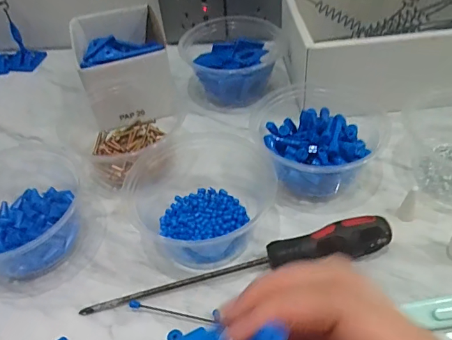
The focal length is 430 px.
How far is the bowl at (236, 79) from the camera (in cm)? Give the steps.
Edge pixels: (177, 48), (283, 48)
True size parallel to the image plane ~ 12.2 cm
Apparent size = 283 - 177 = 106 px
Distance = focal length * true size / apparent size = 430 * 12.2 / 106 = 49.5 cm
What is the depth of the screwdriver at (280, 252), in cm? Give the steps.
Edge pixels: (86, 307), (389, 242)
True size parallel to the image plane ~ 23.5 cm
Apparent size = sqrt((389 - 86)**2 + (307 - 242)**2) = 310 px
Distance = focal length * true size / apparent size = 430 * 23.5 / 310 = 32.6 cm
